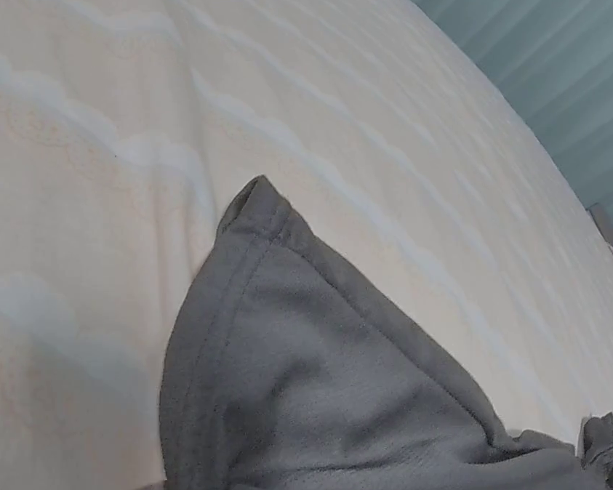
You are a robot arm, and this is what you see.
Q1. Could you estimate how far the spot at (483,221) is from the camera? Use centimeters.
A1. Its depth is about 33.6 cm.

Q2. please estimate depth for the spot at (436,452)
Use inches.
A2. 6.6 in from the camera.

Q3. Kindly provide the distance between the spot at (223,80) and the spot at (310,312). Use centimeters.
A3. I'd say 13.0 cm.

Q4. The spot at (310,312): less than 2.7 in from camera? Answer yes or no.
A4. No.

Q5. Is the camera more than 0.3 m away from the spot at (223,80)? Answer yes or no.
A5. No.

